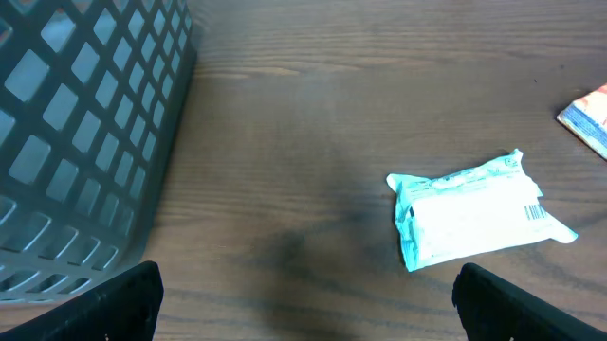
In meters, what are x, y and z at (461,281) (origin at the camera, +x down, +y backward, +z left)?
(0.034, -0.093, -0.047)

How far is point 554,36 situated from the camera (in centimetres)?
35.1

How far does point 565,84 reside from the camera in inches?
12.44

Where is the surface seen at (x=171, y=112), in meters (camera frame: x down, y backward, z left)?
(-0.061, -0.317, 0.140)

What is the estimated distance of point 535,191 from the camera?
23.9cm

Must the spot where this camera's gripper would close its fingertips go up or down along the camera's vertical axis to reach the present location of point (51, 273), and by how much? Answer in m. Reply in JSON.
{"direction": "down", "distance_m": 0.025}

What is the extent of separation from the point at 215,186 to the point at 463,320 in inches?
9.91

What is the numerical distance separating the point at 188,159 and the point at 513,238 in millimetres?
302

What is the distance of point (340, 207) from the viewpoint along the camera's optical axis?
0.276 m

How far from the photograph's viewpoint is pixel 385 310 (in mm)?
232

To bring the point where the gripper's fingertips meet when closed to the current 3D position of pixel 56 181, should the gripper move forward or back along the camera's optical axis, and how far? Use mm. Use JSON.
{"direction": "forward", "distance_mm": 73}

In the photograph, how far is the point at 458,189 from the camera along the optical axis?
24.4 cm

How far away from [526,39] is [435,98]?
145 millimetres

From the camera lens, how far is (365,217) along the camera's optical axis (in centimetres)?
27.0

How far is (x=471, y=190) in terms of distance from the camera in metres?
0.242

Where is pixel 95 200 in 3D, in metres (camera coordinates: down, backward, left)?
(0.019, -0.201, 0.139)

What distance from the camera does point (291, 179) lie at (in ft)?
0.972

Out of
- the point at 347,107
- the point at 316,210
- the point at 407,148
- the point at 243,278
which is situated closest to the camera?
the point at 243,278

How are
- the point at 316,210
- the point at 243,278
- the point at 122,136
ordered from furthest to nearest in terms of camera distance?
the point at 316,210
the point at 243,278
the point at 122,136

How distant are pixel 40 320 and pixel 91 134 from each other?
0.546 feet

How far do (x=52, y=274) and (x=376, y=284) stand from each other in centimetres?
21.4

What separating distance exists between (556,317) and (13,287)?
0.799 ft

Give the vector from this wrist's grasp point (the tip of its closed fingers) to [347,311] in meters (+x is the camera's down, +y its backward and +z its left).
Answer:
(0.074, -0.140, -0.032)

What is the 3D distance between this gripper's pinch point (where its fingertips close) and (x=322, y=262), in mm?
166

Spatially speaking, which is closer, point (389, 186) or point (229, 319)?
point (229, 319)

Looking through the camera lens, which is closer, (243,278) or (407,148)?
(243,278)

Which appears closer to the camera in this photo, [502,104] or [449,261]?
[449,261]
